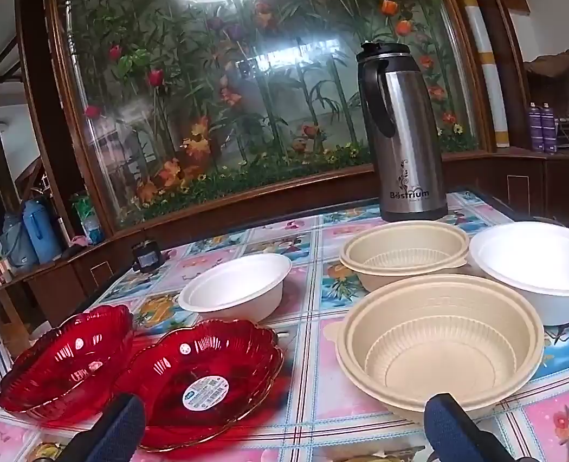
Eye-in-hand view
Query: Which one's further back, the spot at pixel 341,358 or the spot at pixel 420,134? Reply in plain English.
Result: Of the spot at pixel 341,358 and the spot at pixel 420,134, the camera is farther from the spot at pixel 420,134.
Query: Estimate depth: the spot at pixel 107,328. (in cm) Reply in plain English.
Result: From the lens, the spot at pixel 107,328 is about 36 cm away.
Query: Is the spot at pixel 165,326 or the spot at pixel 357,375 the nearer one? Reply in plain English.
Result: Comparing the spot at pixel 165,326 and the spot at pixel 357,375, the smaller distance from the camera belongs to the spot at pixel 357,375.
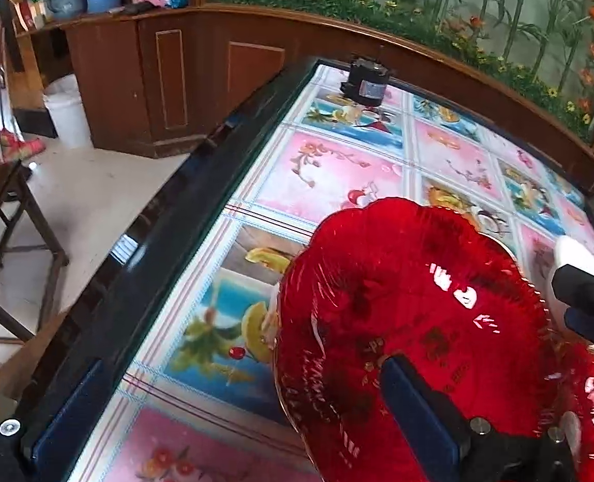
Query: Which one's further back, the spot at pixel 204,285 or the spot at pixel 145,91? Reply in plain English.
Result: Of the spot at pixel 204,285 and the spot at pixel 145,91, the camera is farther from the spot at pixel 145,91.
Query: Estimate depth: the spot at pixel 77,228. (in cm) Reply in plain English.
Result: From the lens, the spot at pixel 77,228 is about 106 cm away.
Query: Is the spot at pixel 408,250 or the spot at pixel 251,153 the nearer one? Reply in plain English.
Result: Comparing the spot at pixel 408,250 and the spot at pixel 251,153, the smaller distance from the camera belongs to the spot at pixel 408,250.
